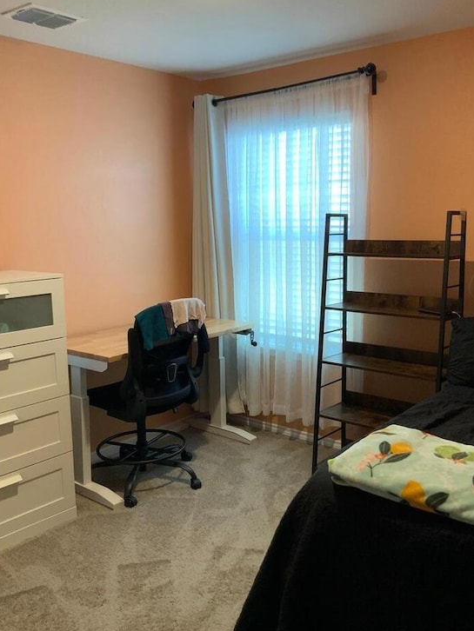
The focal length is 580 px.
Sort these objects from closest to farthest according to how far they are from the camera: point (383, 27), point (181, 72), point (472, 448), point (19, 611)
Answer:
point (472, 448) → point (19, 611) → point (383, 27) → point (181, 72)

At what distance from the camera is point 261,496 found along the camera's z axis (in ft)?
10.1

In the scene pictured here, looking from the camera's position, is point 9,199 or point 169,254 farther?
point 169,254

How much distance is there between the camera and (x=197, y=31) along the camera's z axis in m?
2.93

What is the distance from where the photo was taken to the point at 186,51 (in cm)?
330

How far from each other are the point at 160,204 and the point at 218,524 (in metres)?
2.10

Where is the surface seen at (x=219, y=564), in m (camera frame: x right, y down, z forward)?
(-0.07, 1.06, 2.49)

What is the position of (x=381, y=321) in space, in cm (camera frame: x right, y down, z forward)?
(85, 3, 339)

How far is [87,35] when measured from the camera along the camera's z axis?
2.97m

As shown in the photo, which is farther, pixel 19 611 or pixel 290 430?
pixel 290 430

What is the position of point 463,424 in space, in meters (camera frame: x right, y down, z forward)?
(0.83, 0.40, 2.09)

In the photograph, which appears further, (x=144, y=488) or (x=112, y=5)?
(x=144, y=488)

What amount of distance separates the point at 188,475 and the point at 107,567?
898mm

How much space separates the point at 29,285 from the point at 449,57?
2406mm

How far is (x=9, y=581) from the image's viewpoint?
7.90ft

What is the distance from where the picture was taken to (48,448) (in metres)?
2.80

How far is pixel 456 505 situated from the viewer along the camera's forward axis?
141 cm

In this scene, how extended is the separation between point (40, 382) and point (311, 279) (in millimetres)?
1716

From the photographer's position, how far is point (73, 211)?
3389 millimetres

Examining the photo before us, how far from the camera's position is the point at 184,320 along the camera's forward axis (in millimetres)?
3041

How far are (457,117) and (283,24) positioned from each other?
1.02m

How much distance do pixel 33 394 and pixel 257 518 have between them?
4.05 feet

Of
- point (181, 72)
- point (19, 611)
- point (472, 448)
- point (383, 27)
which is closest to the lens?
point (472, 448)
